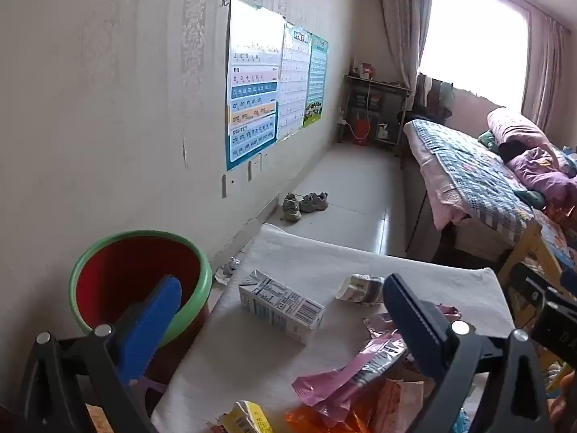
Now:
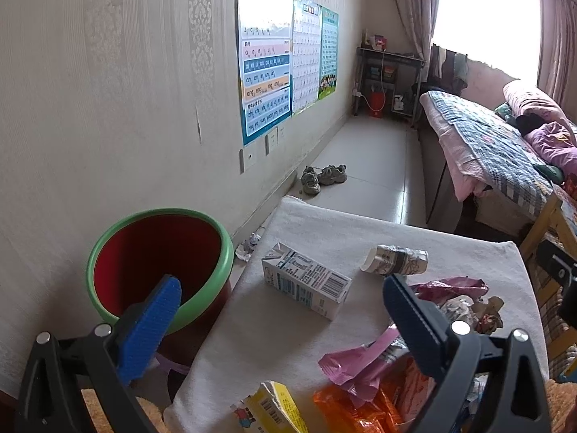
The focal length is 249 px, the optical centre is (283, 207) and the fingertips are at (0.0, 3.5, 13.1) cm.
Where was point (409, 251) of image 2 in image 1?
[383, 280]
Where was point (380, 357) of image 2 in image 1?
[351, 381]
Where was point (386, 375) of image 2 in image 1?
[358, 398]
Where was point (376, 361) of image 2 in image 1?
[347, 384]
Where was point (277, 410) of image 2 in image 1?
[251, 428]
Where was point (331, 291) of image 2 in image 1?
[304, 317]
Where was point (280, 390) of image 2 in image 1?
[254, 409]
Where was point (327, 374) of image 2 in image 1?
[300, 396]
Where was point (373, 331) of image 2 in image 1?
[345, 356]
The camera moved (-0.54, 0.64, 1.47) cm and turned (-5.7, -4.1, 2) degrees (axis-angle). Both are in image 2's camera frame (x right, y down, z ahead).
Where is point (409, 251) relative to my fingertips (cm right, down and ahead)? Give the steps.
Same point in image 1: (383, 280)
Lens distortion: too large to triangulate
Depth by eye ≈ 32.4 cm
Right of the camera ≈ 18.2 cm
Down from the camera ≈ 6.4 cm
From the fingertips = (right, down, depth) − fingertips = (18.2, 6.4, 32.4) − (0.0, 3.5, 13.1) = (18.2, 2.9, 19.3) cm
Between the fingers? no
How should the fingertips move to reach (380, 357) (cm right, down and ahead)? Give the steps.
Same point in image 1: (351, 381)
Lens distortion: too large to triangulate
Depth by eye ≈ 19.2 cm
Right of the camera ≈ 9.2 cm
Down from the camera ≈ 14.3 cm
From the fingertips = (right, down, depth) − fingertips = (9.2, 14.3, 19.2) − (0.0, 3.5, 13.1) = (9.2, 10.8, 6.1) cm
Between the fingers? no
